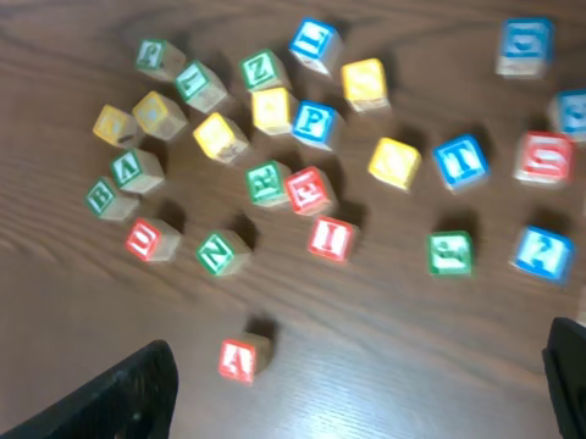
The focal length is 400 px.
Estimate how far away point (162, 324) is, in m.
0.377
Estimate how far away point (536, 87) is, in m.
0.310
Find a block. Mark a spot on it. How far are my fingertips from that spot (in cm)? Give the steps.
Where the fingertips would meet: at (346, 363), depth ≈ 9.5 cm
Block: at (526, 35), depth ≈ 28.6 cm
Forward = object depth − fingertip depth = 28.6 − 9.5 = 19.1 cm
Right of the fingertips ≈ 13.0 cm
Down from the fingertips ≈ -16.7 cm
Straight-line distance = √(forward² + right² + down²) = √(19.1² + 13.0² + (-16.7)²) = 28.5 cm
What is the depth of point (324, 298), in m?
0.339
